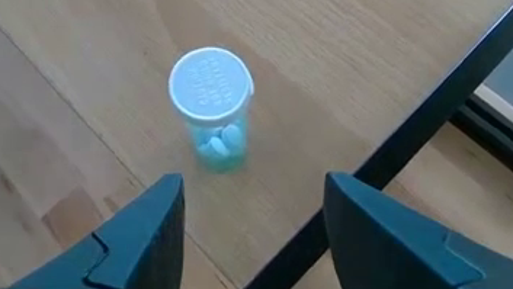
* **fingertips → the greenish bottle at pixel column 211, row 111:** 4.6 centimeters.
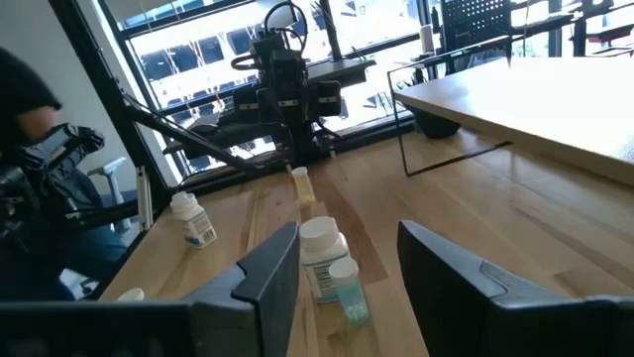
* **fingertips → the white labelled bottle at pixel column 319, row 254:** 21.0 centimeters.
